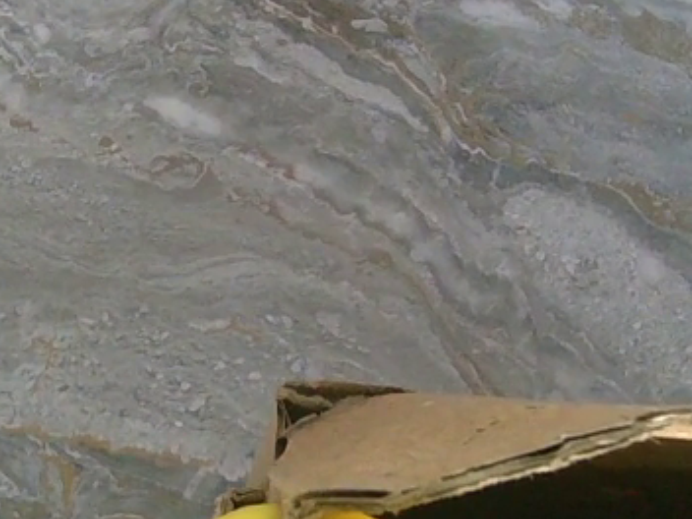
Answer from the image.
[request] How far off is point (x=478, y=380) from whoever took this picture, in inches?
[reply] Close to 11.5 inches.
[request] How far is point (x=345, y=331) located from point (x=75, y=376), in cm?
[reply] It's about 9.8 centimeters.
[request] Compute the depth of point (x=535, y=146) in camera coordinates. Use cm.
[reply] 34.0 centimeters or so.
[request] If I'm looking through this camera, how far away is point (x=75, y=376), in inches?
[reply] Estimated at 10.2 inches.
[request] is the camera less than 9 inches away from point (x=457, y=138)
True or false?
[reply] False
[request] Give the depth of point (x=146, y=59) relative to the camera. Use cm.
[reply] Roughly 31.7 centimeters from the viewpoint.
